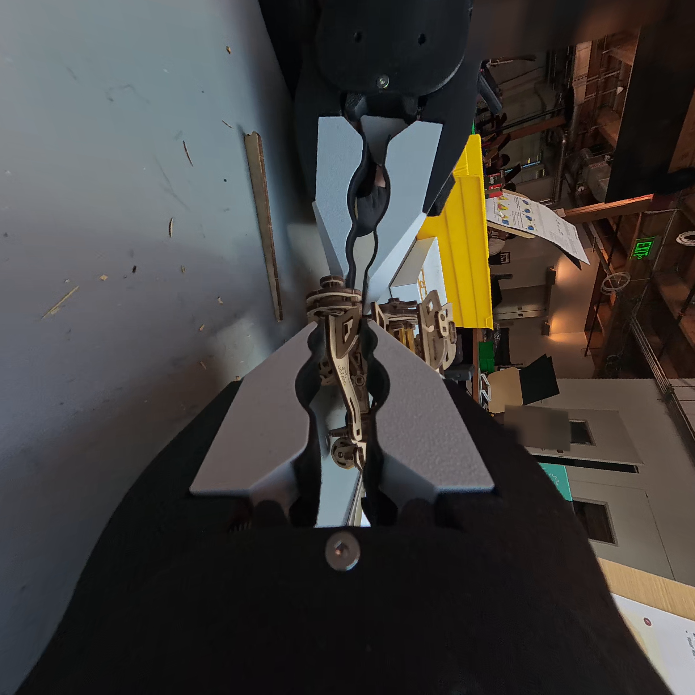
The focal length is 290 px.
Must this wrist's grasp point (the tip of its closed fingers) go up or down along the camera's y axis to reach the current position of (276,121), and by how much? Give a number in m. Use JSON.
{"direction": "up", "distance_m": 0.122}

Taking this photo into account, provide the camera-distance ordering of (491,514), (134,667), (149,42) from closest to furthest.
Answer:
1. (134,667)
2. (491,514)
3. (149,42)

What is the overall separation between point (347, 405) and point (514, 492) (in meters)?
0.10

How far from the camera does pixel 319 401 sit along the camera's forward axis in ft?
0.65

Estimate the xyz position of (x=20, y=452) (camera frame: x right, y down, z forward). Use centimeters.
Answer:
(-8.4, 2.7, 7.5)

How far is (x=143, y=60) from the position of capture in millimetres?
108

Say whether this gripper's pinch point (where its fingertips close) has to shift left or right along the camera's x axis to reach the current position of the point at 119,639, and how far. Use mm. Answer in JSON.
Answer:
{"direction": "left", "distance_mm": 30}

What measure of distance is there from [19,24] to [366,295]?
14.7cm

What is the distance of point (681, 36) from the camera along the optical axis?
3.03 meters

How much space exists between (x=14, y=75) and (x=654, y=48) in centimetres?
557.0

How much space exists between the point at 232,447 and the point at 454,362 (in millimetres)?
696

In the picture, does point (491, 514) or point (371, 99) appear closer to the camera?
point (491, 514)

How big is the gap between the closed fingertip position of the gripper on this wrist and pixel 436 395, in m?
0.08

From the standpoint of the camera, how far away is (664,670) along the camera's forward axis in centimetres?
30.0

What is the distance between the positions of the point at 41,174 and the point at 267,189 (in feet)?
0.30

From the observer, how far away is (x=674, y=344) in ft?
13.79

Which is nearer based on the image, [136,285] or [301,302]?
[136,285]

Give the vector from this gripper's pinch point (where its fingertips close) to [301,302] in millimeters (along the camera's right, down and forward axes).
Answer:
(-28, -16, 33)

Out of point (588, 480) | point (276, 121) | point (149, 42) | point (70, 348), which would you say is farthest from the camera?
point (588, 480)

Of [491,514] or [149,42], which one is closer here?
[491,514]

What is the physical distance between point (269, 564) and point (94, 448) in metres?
0.07

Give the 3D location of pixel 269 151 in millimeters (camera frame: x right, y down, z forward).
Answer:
(-45, -112, 167)

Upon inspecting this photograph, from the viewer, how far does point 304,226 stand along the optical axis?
19.5 cm

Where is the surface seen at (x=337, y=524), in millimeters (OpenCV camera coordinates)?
(-7, 128, 210)

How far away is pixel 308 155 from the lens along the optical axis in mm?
157

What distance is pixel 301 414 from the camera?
0.269ft

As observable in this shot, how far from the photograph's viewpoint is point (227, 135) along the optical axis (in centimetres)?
14.1
